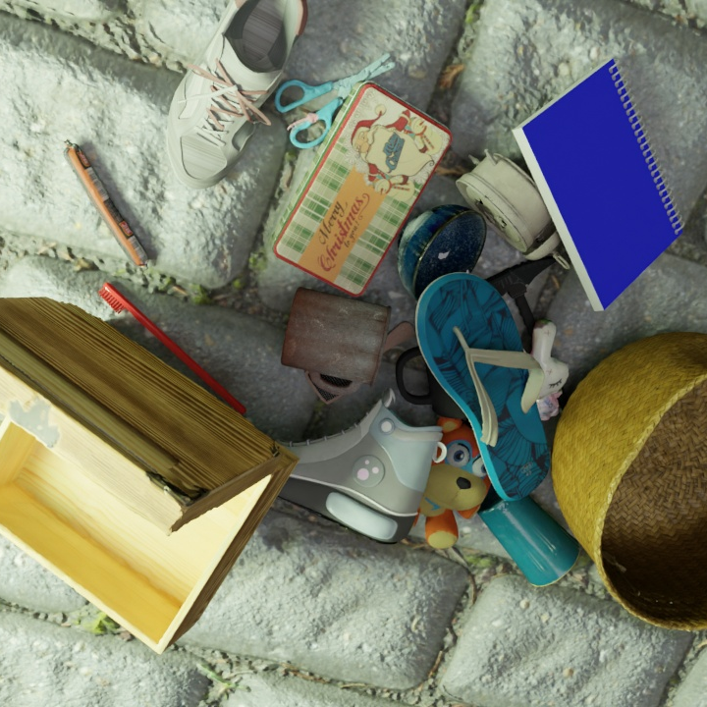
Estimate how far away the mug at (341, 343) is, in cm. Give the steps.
Edge pixels: (346, 297), (322, 398)
Physical size across the line of sight ~ 11.3 cm
Size in pixels = sqrt((346 - 322)**2 + (398 - 297)**2) = 104 px
Focal length ~ 900 px
Distance = focal length * physical size / size in pixels = 900 * 11.3 / 104 = 97.8 cm
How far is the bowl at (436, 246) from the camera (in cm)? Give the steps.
Edge pixels: (397, 267), (485, 222)
Physical size across the line of sight ~ 10.6 cm
Size in pixels = sqrt((485 - 397)**2 + (267 - 222)**2) = 99 px
Distance = focal length * physical size / size in pixels = 900 * 10.6 / 99 = 96.4 cm
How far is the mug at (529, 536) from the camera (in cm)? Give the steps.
Edge pixels: (488, 493), (570, 570)
Physical size across the line of sight ~ 13.6 cm
Size in pixels = sqrt((570 - 488)**2 + (570 - 493)**2) = 112 px
Distance = focal length * physical size / size in pixels = 900 * 13.6 / 112 = 109.3 cm
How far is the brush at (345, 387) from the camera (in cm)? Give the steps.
Edge pixels: (314, 390), (414, 336)
Physical size across the line of sight ~ 13.0 cm
Size in pixels = sqrt((414 - 314)**2 + (390 - 336)**2) = 114 px
Distance = focal length * physical size / size in pixels = 900 * 13.0 / 114 = 102.6 cm
